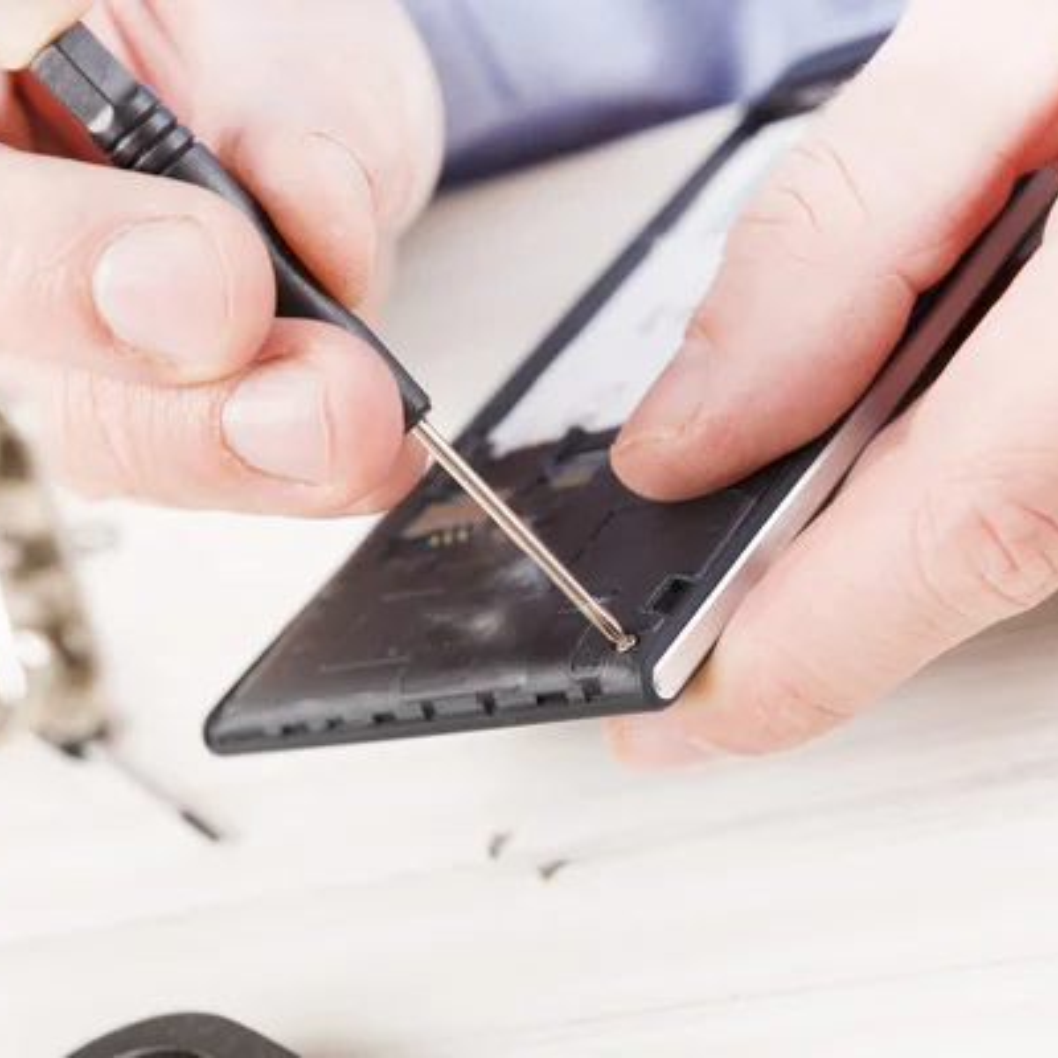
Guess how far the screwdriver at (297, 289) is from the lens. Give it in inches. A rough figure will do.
Its depth is about 10 in.
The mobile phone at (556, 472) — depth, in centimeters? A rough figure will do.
Roughly 28 cm from the viewpoint.
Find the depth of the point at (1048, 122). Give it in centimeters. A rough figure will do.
Its depth is about 26 cm.
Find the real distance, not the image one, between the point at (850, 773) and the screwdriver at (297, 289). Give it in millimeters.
Approximately 79 mm.
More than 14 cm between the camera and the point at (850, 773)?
Yes.
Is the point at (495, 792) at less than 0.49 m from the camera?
Yes.
